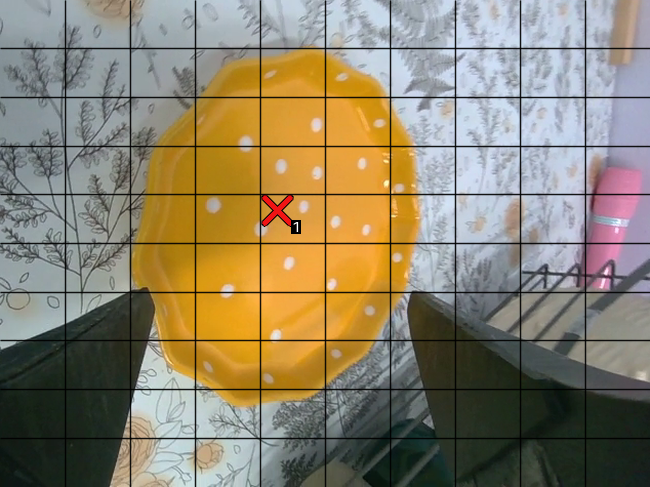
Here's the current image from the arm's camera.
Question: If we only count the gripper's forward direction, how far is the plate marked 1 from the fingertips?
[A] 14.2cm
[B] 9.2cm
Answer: B

